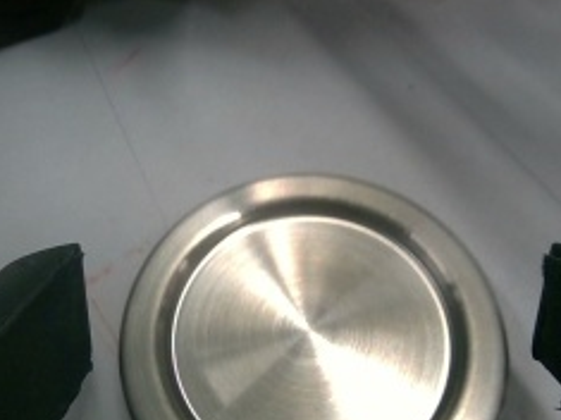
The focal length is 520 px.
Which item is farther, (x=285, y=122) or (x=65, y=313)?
(x=285, y=122)

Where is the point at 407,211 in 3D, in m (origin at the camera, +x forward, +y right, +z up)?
(0.110, 0.027, 0.000)

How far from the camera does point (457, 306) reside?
0.325ft

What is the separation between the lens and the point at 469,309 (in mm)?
98

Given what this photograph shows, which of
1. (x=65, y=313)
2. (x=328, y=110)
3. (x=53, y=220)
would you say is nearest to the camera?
(x=65, y=313)

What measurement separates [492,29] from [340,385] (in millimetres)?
135

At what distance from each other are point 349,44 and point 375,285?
0.317 ft

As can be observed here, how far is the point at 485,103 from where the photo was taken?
6.10 inches

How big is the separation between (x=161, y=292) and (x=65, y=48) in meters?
0.110

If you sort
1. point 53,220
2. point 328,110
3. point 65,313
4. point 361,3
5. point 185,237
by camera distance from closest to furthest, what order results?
point 65,313, point 185,237, point 53,220, point 328,110, point 361,3

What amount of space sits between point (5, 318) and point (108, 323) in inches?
2.10

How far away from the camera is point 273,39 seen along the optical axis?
0.173m

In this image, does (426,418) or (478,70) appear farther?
(478,70)

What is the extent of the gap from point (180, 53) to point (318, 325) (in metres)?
0.110

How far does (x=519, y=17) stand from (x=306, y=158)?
93 millimetres

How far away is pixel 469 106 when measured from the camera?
154 millimetres

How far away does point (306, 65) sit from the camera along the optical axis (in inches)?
6.53

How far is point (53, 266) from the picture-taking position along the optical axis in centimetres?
8.1

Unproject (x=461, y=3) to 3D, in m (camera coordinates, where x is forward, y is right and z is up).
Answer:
(0.181, 0.061, 0.070)

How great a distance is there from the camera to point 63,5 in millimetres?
179

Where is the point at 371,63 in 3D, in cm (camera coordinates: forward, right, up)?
(16.6, 2.8, 4.6)

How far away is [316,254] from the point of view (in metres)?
0.106

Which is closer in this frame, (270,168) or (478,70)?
(270,168)
